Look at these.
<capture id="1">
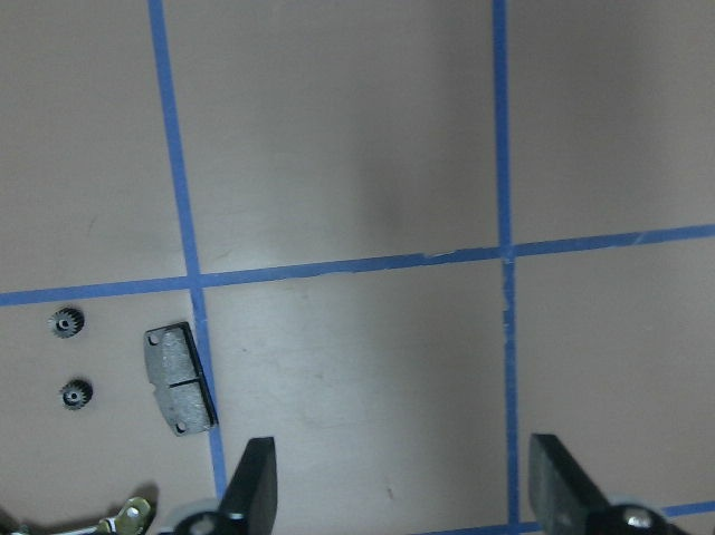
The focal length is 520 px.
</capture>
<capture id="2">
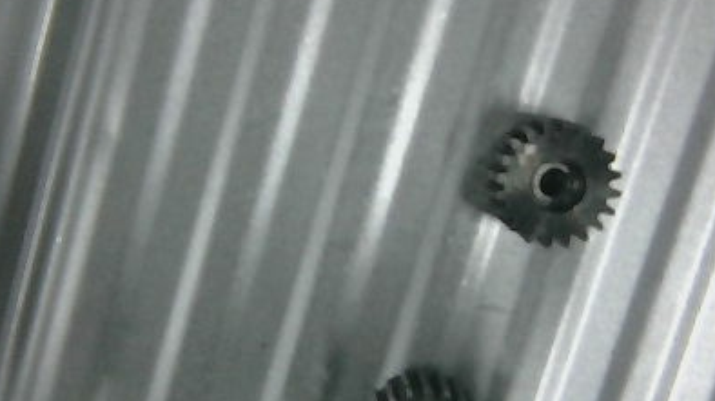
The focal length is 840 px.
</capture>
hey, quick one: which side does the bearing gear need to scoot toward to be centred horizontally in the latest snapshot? left
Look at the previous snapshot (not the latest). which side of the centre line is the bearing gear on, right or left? left
